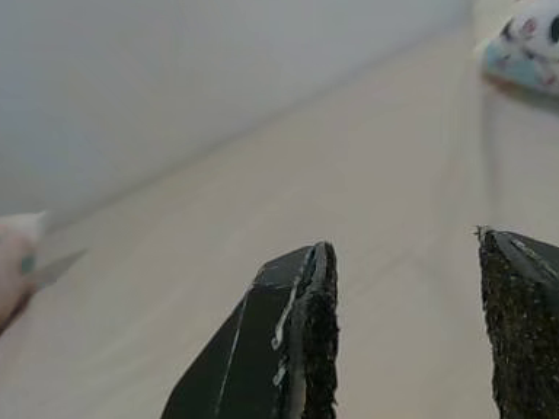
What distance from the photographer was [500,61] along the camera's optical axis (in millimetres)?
505

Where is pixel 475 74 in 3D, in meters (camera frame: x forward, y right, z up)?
(0.696, 0.237, 0.163)

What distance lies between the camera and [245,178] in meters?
0.86

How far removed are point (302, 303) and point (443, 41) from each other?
86.1cm

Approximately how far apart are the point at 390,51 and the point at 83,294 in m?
0.57

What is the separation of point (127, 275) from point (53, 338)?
0.378 ft

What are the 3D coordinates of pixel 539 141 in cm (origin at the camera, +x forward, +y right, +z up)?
(49.1, 22.4, 5.9)

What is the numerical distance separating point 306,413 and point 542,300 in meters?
0.03

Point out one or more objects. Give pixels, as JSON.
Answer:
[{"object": "white wall", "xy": [144, 26]}]

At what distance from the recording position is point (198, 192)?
0.92 metres

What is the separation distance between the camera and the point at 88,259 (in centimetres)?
94.9

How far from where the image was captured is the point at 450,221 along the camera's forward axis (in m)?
0.48

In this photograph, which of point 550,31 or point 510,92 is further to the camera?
point 510,92

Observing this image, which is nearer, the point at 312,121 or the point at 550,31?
the point at 550,31

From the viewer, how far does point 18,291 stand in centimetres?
89.6

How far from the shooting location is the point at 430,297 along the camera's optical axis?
16.20 inches

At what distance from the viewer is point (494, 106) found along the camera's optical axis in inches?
23.16
